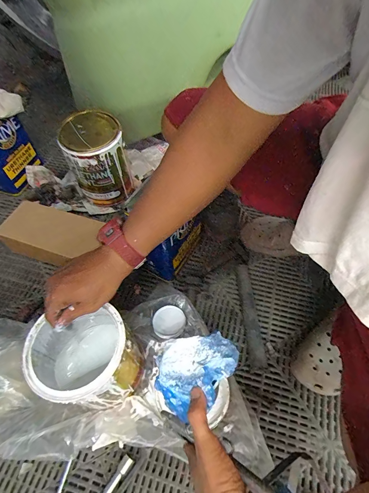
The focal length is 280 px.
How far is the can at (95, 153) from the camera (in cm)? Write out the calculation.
Endpoints: (77, 112), (120, 206)
Physical size ≈ 29.8 cm
Size in pixels = √((120 − 77)² + (206 − 112)²) = 103 px
Depth = focal length × physical size / size in pixels = 280 × 29.8 / 103 = 81.0 cm
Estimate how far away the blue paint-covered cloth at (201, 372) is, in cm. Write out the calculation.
Endpoints: (228, 339), (171, 412)
Physical size ≈ 12.4 cm
Size in pixels = √((228 − 171)² + (412 − 339)²) = 93 px
Depth = focal length × physical size / size in pixels = 280 × 12.4 / 93 = 37.3 cm
